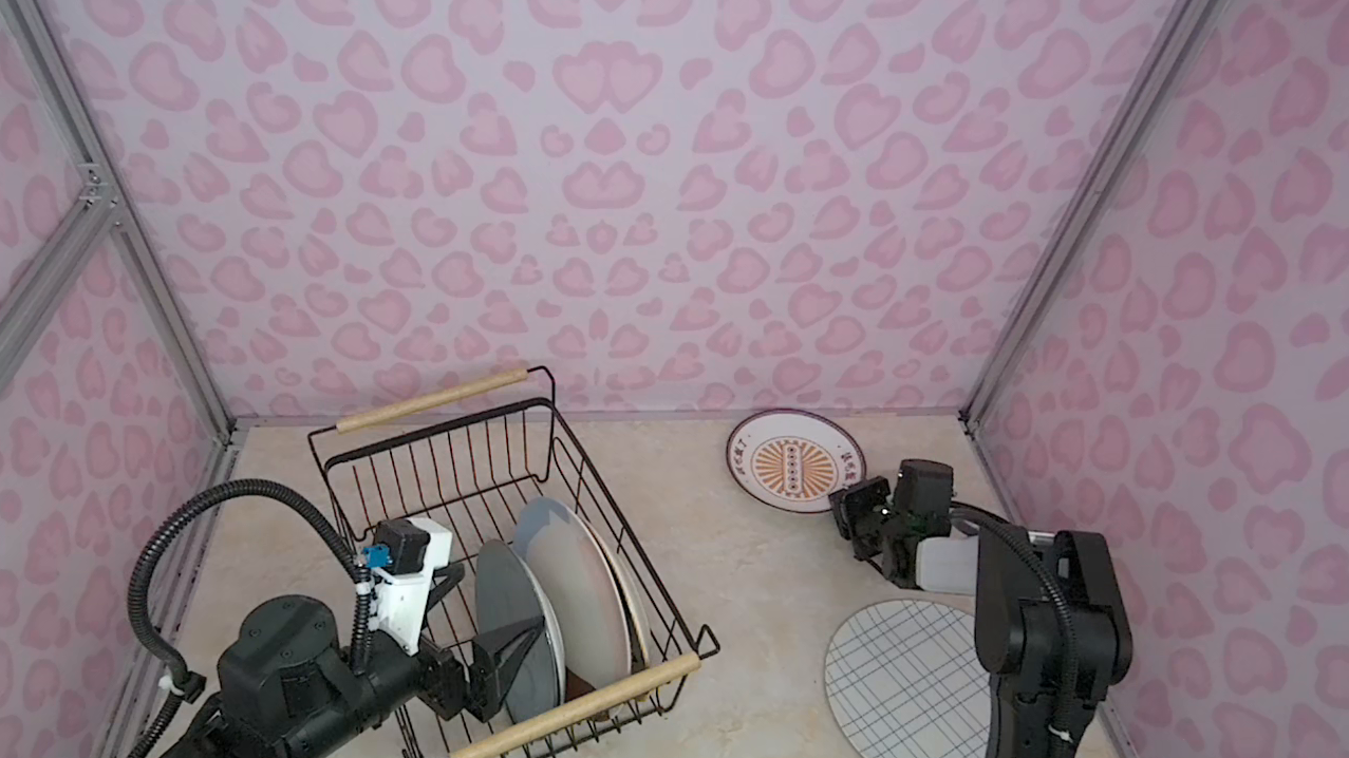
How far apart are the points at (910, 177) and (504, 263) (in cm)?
51.9
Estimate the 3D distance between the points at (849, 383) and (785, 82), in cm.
48.6
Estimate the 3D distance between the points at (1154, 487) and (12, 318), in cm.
124.7
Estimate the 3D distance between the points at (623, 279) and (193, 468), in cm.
71.0
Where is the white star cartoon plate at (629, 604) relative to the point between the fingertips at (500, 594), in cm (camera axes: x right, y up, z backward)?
11.8, -2.8, -13.6
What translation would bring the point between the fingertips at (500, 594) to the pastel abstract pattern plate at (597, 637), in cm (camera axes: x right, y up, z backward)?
8.9, -7.2, -19.2
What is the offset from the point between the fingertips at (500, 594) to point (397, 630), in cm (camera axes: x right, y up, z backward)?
-6.7, -1.4, 8.5
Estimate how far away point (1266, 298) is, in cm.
77.5
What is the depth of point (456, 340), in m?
1.16
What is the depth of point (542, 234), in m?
1.03
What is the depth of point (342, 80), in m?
0.88
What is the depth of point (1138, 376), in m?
0.94
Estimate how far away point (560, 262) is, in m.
1.06
